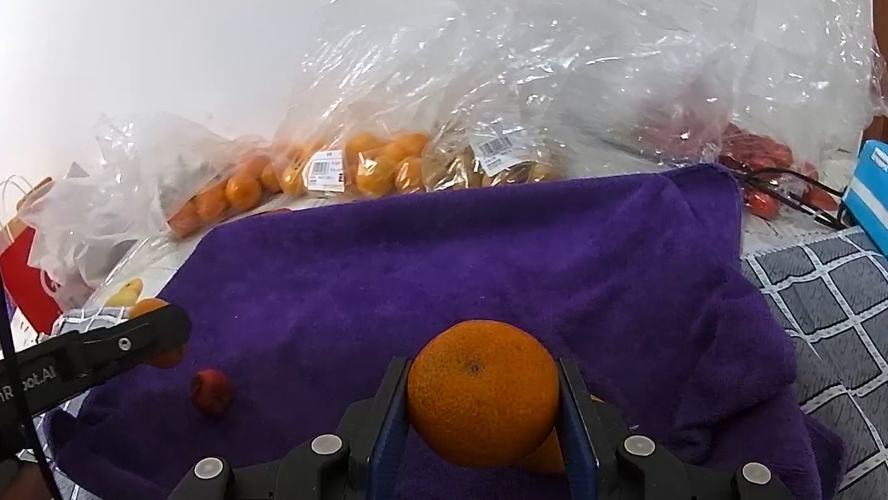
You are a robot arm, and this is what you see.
Tell me whether the bigger orange located at (x=481, y=398) has to head closer to the camera or farther from the camera to reach the bag located at (x=756, y=161).
farther
Considering only the image's vertical axis, to reach the bag located at (x=756, y=161), which way does the bigger orange located at (x=481, y=398) need to move?
up
In camera depth, does carrying the bag located at (x=756, y=161) to the red fruit located at (x=212, y=392) take it farther from the lens or closer to the lens?
closer
With the gripper camera view in mind, would the bigger orange located at (x=481, y=398) be narrower than 3.5in?
yes
The bigger orange located at (x=481, y=398) stays put; if you carried the red fruit located at (x=212, y=392) there, would you move it right or left across the image?
right
If the robot picked up the bag located at (x=756, y=161), would it need to carry it left or right to reach the red fruit located at (x=212, y=392)?
left
